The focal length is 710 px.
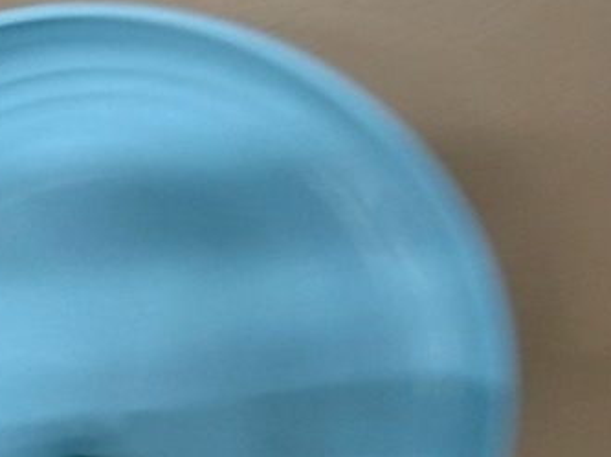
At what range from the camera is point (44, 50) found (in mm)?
155

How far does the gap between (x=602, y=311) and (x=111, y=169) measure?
13.8 centimetres

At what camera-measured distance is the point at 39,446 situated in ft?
0.596

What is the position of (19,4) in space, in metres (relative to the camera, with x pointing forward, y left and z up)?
(0.166, 0.070, 0.055)

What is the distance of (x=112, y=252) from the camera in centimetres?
17.6

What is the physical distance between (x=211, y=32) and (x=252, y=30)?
0.024 metres

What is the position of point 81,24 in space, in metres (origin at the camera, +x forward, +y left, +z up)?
(0.151, 0.049, 0.045)

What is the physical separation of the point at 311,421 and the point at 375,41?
0.099m

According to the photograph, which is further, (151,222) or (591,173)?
(591,173)

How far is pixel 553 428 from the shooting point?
0.691 ft

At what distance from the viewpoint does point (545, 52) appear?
0.188 metres

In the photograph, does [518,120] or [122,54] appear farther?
[518,120]

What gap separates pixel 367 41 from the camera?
0.593ft

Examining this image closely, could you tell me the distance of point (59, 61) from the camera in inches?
6.22

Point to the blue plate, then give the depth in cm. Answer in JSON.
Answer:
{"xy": [98, 210], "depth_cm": 17.3}

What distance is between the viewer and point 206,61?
0.161 metres

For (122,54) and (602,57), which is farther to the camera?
(602,57)

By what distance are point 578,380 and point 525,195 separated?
0.056 m
